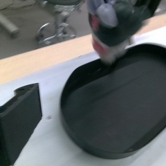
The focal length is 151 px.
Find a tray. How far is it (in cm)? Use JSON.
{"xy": [112, 117], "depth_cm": 23.1}
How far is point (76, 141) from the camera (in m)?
0.187
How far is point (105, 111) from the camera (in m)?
0.235
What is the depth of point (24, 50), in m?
1.182
